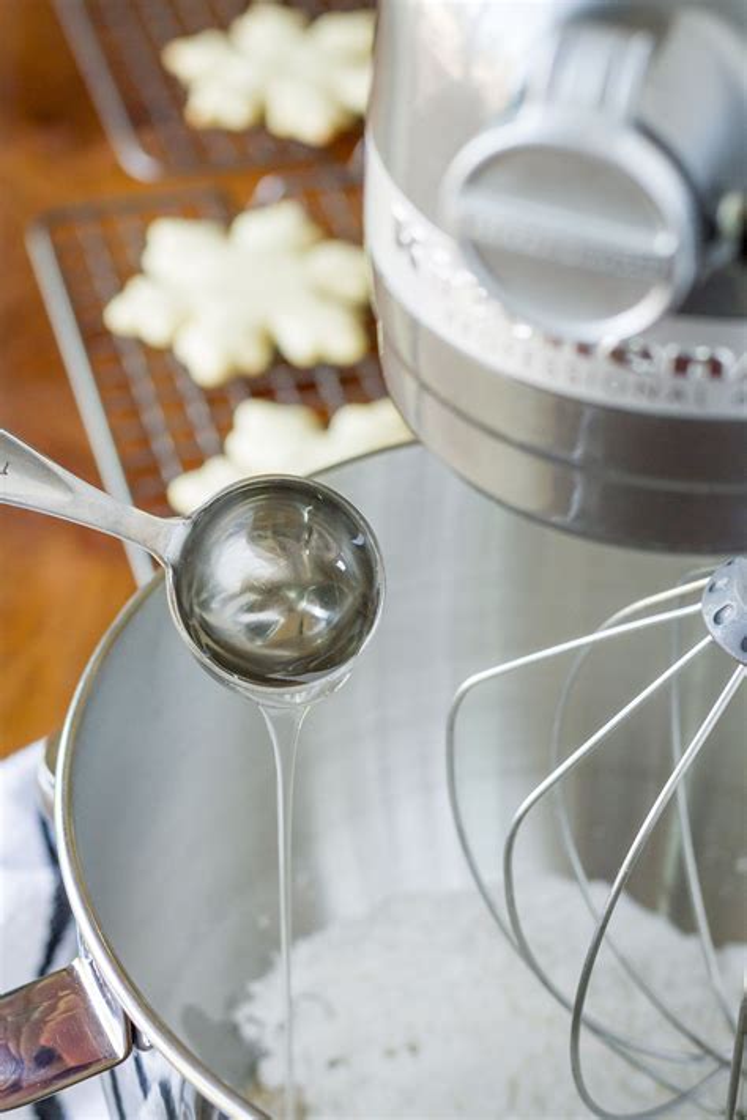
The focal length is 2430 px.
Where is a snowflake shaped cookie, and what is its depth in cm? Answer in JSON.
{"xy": [246, 295], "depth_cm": 80.1}
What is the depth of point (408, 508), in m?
0.60
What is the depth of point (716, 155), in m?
0.43
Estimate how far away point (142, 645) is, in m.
0.56
